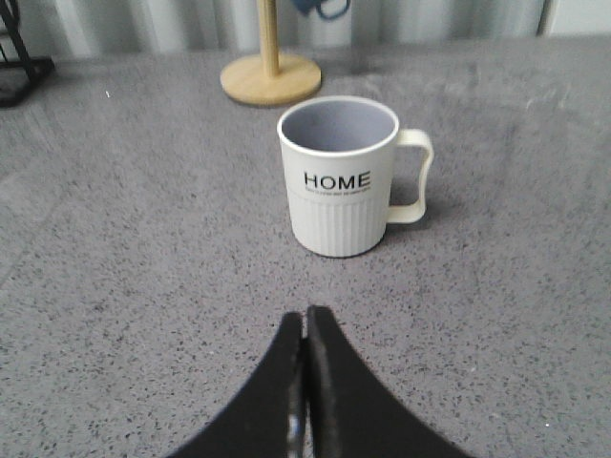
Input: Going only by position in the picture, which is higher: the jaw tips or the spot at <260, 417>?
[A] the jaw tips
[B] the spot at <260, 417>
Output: [A]
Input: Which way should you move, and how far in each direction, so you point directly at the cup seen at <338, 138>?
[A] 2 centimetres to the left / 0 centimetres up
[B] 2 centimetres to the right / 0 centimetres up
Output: [B]
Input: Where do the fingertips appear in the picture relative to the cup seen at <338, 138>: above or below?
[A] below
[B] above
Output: [A]
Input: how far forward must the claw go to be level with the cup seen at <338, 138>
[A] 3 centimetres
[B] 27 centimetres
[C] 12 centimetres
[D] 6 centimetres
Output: [B]
